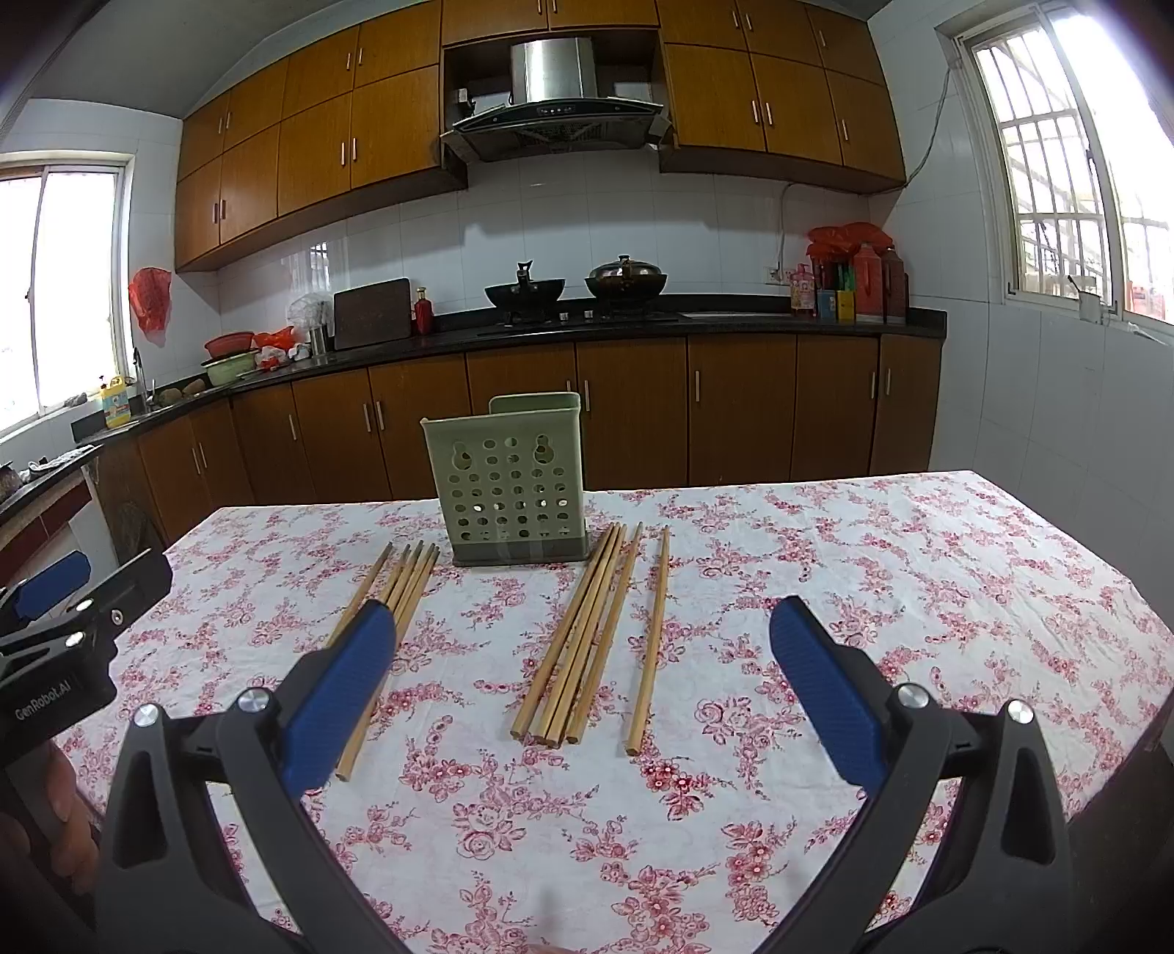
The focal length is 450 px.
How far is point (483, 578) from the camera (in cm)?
39.3
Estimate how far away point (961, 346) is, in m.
1.299
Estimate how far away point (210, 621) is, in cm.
31.2
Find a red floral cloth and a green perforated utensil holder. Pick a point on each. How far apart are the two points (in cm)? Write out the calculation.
Red floral cloth: pixel (478, 839), depth ≈ 16.7 cm
Green perforated utensil holder: pixel (507, 468), depth ≈ 37.7 cm
Difference across the image ≈ 18.9 cm
Depth difference = 37.7 − 16.7 = 21.0 cm
Distance = √(difference across the image² + depth difference²) = √(18.9² + 21.0²) = 28.3 cm
